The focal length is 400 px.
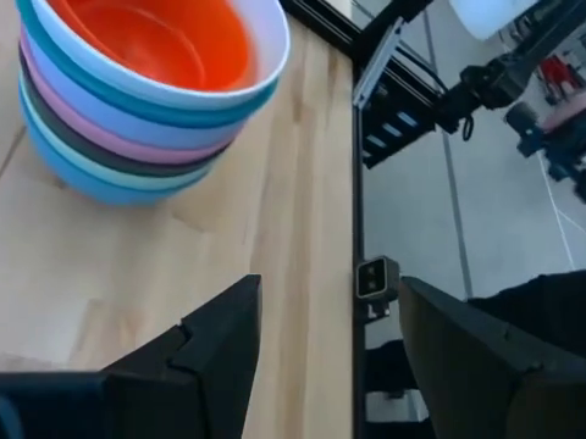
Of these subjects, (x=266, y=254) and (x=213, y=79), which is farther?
(x=266, y=254)

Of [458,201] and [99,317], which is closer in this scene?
[99,317]

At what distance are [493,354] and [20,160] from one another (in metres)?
0.36

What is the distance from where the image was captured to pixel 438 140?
276.1cm

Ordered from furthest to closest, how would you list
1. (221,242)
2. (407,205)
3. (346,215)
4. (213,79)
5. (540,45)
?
(407,205) > (540,45) > (346,215) > (221,242) > (213,79)

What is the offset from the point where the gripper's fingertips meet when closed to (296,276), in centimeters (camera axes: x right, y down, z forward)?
(-0.7, 4.2, 32.2)

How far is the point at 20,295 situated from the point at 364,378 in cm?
33.3

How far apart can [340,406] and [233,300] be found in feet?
1.18

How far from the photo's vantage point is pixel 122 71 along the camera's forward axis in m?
0.19

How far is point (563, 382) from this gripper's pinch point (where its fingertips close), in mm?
64

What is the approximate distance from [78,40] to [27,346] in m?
0.20

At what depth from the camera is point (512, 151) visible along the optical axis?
356.5 cm

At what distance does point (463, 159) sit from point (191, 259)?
289.3 centimetres

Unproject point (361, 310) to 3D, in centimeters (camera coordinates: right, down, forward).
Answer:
(8.0, 10.6, 46.1)

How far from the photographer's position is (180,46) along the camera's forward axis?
29.4 cm

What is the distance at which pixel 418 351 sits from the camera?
0.09 m

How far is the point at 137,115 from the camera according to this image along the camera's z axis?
209 mm

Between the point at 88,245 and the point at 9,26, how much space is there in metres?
0.21

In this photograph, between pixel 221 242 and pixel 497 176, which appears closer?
pixel 221 242

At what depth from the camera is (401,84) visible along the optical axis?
0.72 metres

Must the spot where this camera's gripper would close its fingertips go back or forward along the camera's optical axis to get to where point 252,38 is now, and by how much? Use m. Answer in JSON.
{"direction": "forward", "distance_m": 0.169}

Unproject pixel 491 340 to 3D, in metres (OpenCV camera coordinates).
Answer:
(0.034, 0.021, 0.068)

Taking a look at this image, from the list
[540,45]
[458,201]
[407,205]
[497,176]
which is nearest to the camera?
[540,45]

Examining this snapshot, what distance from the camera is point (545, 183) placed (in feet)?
12.39

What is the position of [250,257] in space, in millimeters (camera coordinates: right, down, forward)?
(-43, 39, 405)

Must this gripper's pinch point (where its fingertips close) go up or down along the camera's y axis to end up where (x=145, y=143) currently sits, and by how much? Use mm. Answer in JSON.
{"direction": "up", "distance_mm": 64}

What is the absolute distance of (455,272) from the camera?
2257 millimetres
